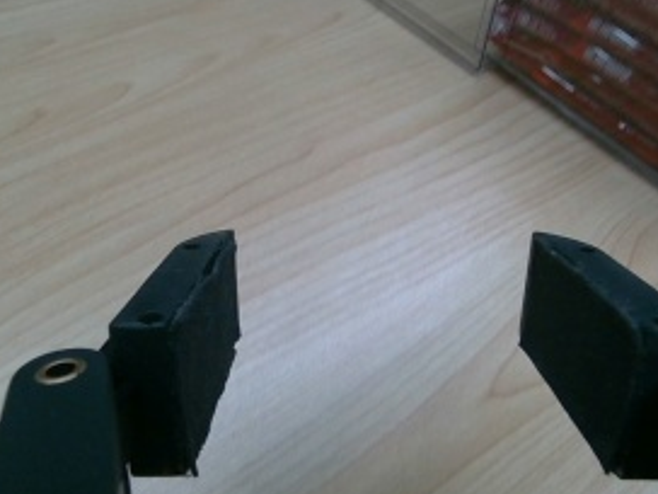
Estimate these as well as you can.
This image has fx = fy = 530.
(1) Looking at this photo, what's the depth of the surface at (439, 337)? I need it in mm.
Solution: ~179 millimetres.
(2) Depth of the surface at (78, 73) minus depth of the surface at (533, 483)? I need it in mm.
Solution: ~117 millimetres.
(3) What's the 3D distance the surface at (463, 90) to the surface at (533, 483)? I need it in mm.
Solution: ~190 millimetres.
